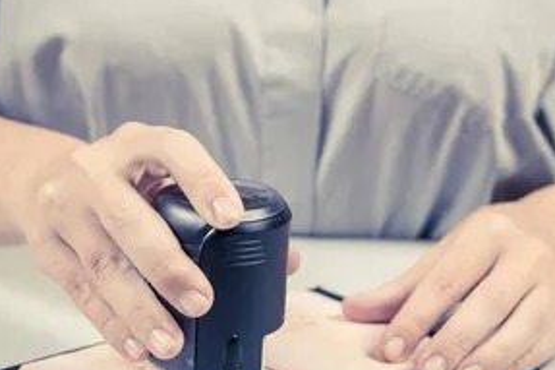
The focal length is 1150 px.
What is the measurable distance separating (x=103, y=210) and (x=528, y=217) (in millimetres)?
337

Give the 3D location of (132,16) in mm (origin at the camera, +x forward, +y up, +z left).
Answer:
(890, 130, 112)

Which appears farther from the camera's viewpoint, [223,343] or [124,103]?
[124,103]

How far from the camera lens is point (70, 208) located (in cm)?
63

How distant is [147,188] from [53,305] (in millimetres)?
195

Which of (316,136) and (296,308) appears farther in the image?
(316,136)

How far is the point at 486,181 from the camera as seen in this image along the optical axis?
994 mm

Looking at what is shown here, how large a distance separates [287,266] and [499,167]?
1.45ft

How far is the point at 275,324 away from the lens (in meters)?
0.57

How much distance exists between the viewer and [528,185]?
3.40ft

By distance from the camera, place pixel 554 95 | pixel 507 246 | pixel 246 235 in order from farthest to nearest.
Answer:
pixel 554 95
pixel 507 246
pixel 246 235

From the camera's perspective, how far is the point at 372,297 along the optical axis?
0.73m

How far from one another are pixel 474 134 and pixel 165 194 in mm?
457

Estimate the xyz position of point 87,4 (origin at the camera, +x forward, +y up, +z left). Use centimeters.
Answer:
(89, 14, 15)

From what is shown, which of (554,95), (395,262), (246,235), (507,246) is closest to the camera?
(246,235)

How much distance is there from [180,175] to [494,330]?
236 millimetres

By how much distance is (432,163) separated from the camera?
0.99 m

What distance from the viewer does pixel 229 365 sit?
557 mm

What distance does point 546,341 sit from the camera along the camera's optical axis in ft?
2.29

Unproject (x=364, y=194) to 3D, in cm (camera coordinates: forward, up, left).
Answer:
(100, -1, -8)

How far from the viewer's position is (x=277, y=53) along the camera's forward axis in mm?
922

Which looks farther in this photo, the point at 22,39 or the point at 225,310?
the point at 22,39

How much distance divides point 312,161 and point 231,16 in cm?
15
